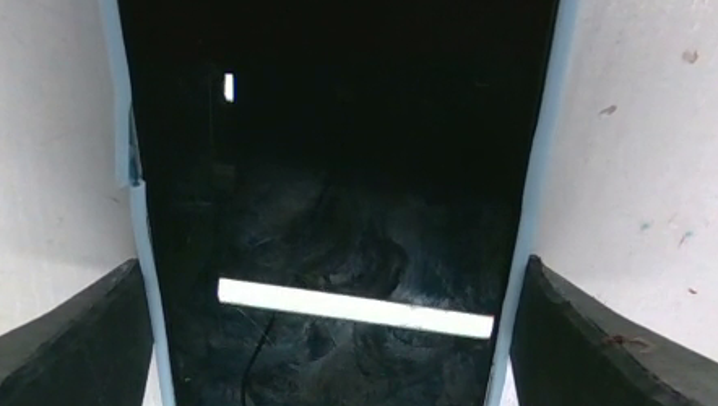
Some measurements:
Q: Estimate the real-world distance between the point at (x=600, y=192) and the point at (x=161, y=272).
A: 8.8 centimetres
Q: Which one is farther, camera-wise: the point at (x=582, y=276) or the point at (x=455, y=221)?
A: the point at (x=582, y=276)
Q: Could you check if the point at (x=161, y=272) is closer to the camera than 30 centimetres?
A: yes
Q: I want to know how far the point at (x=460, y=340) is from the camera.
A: 14.1 centimetres
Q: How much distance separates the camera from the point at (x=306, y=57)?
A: 11.1 centimetres
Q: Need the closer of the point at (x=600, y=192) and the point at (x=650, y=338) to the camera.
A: the point at (x=650, y=338)
